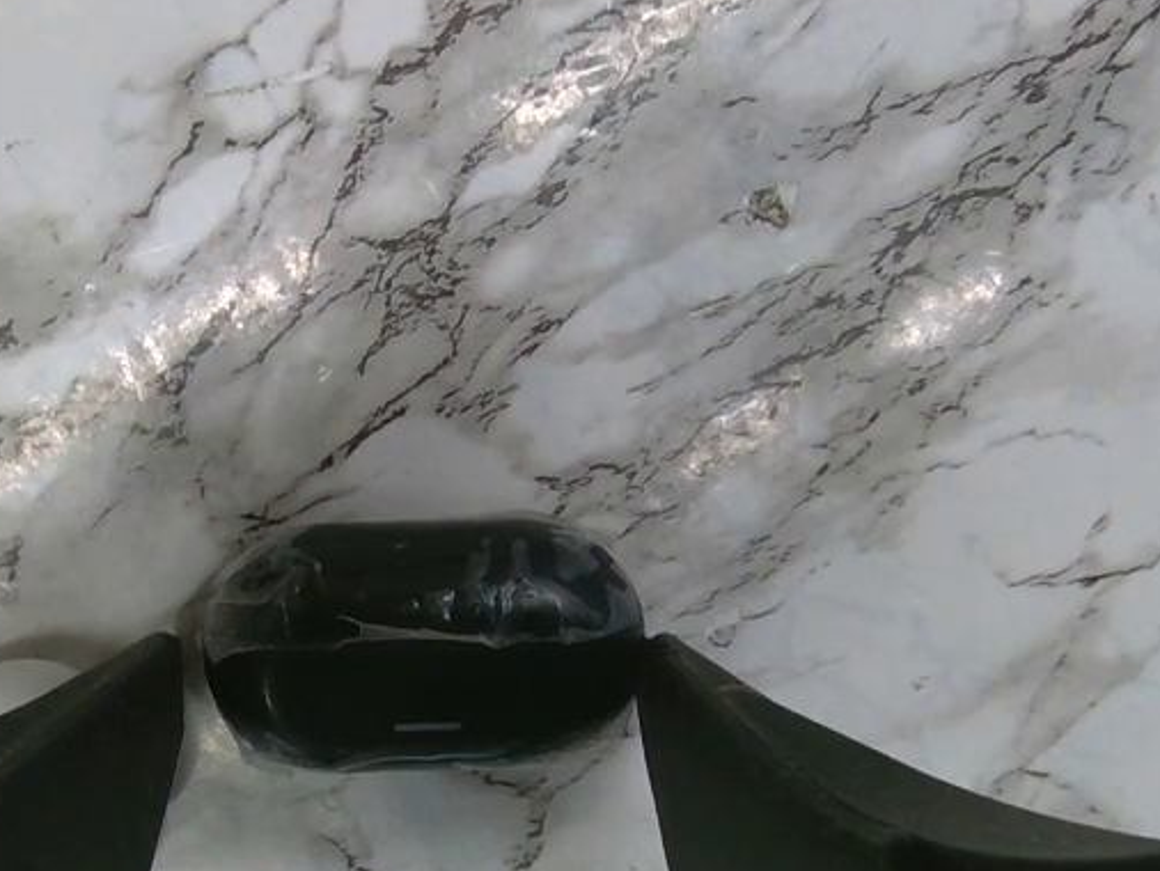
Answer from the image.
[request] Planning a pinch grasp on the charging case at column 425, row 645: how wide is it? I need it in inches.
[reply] ~1.4 in
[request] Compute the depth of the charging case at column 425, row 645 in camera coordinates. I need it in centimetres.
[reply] ~12.7 cm
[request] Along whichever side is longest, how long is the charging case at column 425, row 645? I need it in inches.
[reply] ~2.6 in
